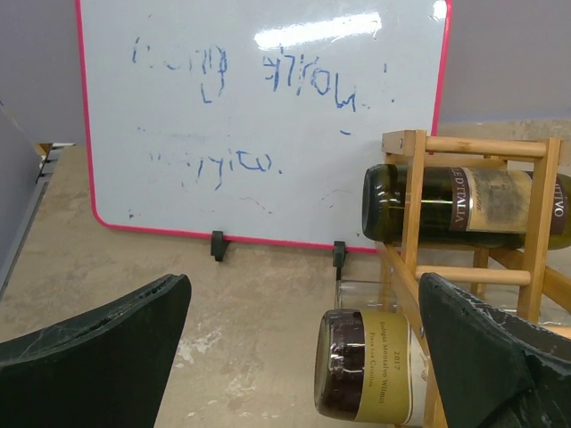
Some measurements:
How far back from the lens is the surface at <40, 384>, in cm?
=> 7.4 cm
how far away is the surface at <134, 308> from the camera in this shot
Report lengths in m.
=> 0.109 m
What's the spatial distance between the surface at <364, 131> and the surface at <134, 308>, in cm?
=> 36.6 cm
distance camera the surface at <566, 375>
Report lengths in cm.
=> 5.6 cm
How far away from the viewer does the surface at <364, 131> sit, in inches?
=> 16.9 in
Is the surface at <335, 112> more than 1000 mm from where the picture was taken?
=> No
